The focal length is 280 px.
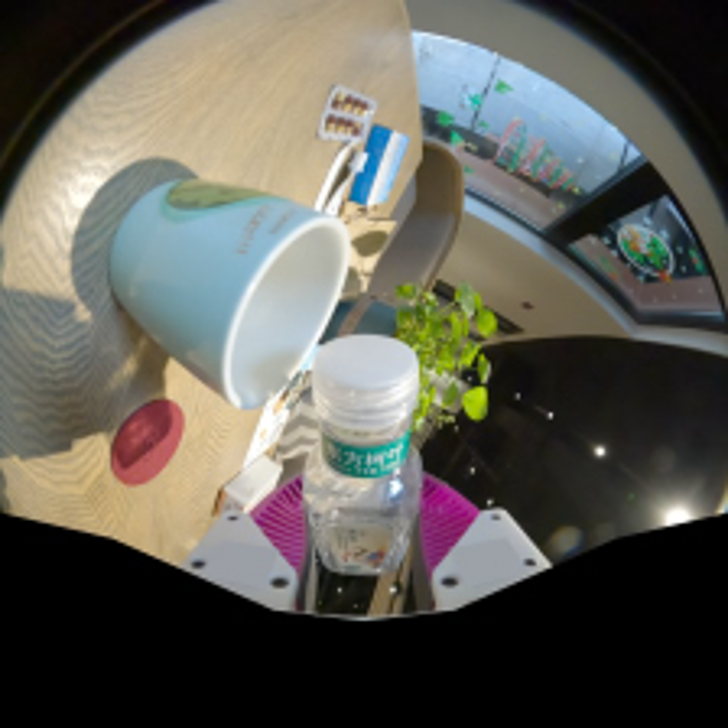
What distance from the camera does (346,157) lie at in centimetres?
23.3

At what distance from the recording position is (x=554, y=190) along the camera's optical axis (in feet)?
3.037

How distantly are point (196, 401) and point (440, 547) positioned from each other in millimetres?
238

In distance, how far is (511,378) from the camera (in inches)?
159.54

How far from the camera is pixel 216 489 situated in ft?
1.198

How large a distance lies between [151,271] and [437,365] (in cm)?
40.6

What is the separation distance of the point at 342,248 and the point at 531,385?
4140 mm

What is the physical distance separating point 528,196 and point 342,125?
1.463 m

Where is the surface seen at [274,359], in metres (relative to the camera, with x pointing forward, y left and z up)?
(0.141, 0.046, 0.002)

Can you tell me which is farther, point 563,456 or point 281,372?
point 563,456

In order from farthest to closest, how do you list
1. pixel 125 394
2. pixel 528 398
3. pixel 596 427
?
pixel 528 398, pixel 596 427, pixel 125 394

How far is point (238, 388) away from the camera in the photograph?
10.4cm

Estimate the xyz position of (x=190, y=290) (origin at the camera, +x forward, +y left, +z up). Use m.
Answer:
(0.071, 0.052, 0.022)

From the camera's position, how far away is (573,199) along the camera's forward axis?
88.1cm

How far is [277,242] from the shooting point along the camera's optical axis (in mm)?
70

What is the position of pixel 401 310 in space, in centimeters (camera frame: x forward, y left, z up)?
(38.5, -5.1, 7.3)

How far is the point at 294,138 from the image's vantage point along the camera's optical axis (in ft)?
0.509

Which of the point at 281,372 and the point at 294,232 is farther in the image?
the point at 281,372

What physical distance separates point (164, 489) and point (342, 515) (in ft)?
0.802

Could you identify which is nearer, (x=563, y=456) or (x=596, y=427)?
(x=596, y=427)

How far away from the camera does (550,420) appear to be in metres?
2.950

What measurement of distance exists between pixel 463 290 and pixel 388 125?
0.244 m

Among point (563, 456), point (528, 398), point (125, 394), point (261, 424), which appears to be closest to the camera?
point (125, 394)
